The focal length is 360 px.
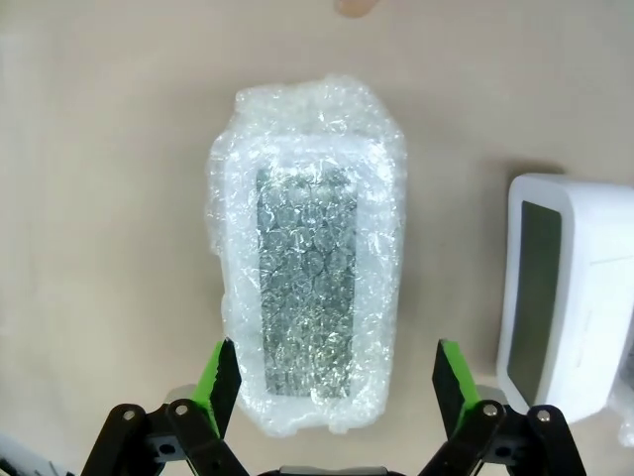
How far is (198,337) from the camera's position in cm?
21.9

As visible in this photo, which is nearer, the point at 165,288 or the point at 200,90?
the point at 200,90

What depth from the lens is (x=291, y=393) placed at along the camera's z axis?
0.164m

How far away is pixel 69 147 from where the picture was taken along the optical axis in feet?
0.629

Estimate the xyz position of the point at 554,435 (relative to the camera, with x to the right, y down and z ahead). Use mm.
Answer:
(63, 50, 71)

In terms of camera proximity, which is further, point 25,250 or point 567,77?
point 25,250

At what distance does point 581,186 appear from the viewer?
12.2 cm

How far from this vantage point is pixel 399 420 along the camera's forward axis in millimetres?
227

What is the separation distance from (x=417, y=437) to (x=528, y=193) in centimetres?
18.4

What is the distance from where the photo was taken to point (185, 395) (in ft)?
0.338

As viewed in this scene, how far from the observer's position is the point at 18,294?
225mm

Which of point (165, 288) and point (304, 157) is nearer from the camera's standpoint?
point (304, 157)

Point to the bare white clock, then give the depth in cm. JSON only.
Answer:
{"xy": [555, 288], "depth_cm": 13.8}

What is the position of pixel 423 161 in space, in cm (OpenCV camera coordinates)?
(5.7, -4.6, 18.3)

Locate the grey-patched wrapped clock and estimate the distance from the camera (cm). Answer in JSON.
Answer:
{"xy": [308, 288], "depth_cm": 15.1}

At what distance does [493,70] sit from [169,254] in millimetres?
217

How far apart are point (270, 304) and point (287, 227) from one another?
35 millimetres

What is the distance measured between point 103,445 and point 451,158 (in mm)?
198

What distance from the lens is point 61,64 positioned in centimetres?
17.7
